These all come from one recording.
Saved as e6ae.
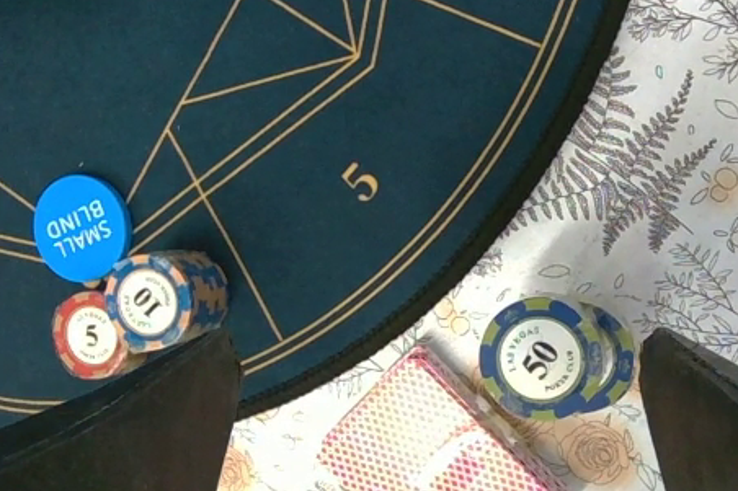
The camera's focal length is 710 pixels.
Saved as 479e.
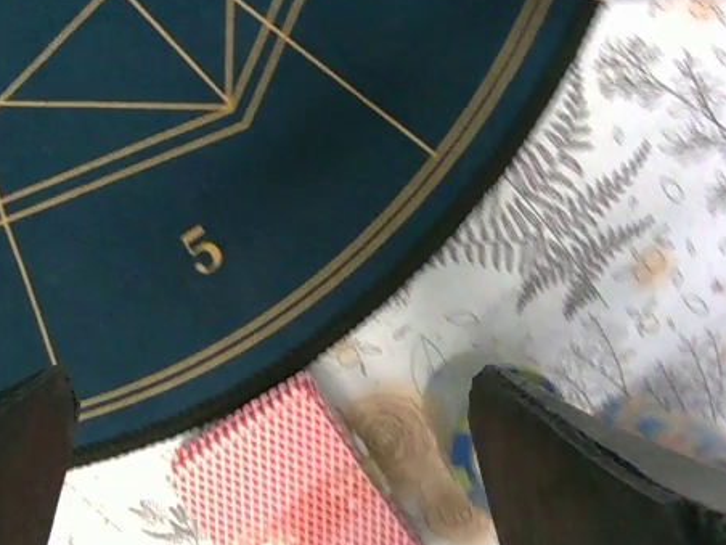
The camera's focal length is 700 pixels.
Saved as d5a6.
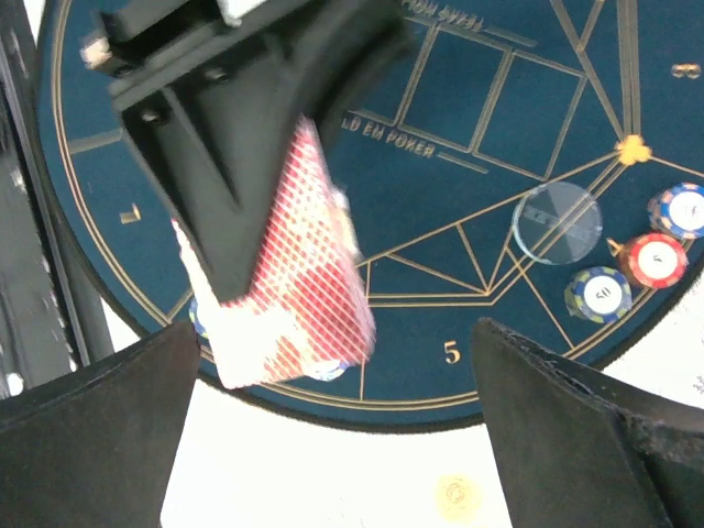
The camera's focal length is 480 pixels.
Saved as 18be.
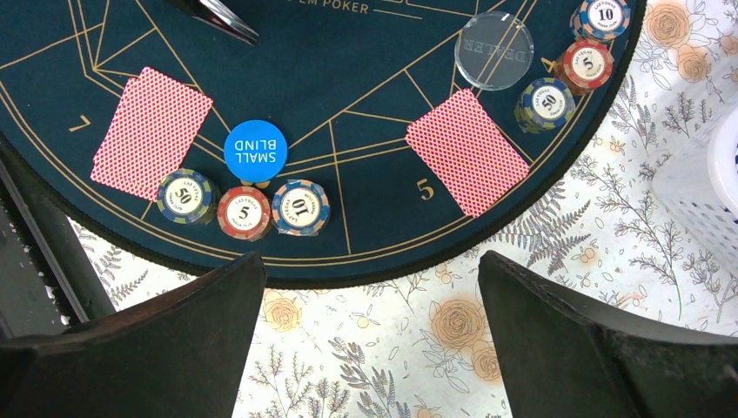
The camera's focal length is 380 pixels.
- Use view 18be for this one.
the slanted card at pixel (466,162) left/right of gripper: right
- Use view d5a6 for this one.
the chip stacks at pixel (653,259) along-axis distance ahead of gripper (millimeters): 145
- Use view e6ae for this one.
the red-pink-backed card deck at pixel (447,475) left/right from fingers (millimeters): 4 to the right
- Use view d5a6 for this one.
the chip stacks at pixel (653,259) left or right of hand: right
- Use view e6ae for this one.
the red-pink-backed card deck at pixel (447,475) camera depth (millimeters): 286
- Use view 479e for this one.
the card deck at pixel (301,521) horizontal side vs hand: right
